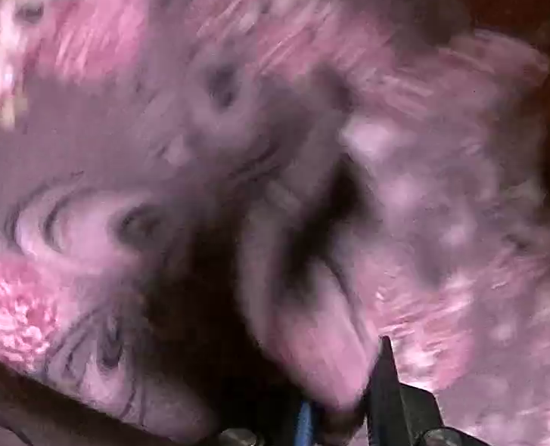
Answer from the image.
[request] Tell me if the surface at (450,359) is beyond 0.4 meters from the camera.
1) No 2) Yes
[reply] 1
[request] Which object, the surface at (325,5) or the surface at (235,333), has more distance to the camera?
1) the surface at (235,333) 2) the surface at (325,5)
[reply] 2
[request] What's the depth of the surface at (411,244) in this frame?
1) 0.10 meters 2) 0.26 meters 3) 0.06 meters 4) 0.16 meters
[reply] 4
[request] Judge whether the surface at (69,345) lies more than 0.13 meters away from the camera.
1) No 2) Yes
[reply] 1
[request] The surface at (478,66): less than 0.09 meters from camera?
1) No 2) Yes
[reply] 1
